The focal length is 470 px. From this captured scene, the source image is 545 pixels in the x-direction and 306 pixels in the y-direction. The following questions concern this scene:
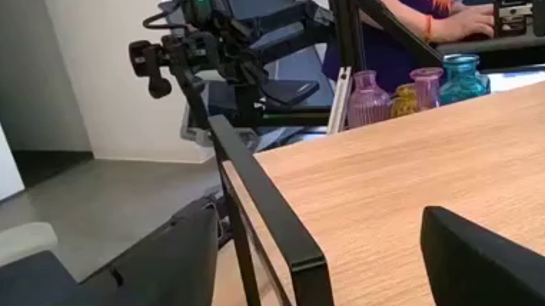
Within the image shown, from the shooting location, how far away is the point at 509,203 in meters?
0.199

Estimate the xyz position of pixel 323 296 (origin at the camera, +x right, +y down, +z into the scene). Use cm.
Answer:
(1.5, 4.1, 13.4)

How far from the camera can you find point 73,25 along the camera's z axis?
10.730ft

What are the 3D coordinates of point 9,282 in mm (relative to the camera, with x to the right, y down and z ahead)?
(-436, 214, 772)

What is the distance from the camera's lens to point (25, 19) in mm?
3388

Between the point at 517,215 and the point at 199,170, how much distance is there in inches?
122.09

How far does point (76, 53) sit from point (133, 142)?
760mm

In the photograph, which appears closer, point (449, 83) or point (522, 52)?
point (449, 83)

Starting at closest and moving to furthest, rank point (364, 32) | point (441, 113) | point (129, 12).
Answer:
point (441, 113), point (364, 32), point (129, 12)

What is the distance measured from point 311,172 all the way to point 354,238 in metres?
0.081

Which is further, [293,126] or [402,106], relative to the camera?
[293,126]

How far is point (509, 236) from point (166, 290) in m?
0.152

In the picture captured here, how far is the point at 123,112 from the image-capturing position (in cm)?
345.3

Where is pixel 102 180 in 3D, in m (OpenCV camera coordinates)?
(-1.233, 0.201, 3.384)

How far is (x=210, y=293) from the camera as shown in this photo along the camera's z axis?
0.099m

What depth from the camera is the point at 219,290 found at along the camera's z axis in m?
0.430

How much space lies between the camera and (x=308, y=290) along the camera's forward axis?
0.434 feet

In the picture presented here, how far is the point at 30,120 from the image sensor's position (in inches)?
149.04

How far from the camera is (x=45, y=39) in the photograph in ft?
11.181

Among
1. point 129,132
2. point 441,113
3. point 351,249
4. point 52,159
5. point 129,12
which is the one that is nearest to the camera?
point 351,249

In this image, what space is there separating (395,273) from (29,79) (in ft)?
13.107

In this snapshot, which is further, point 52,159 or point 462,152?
point 52,159

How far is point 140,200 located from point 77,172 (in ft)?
3.472
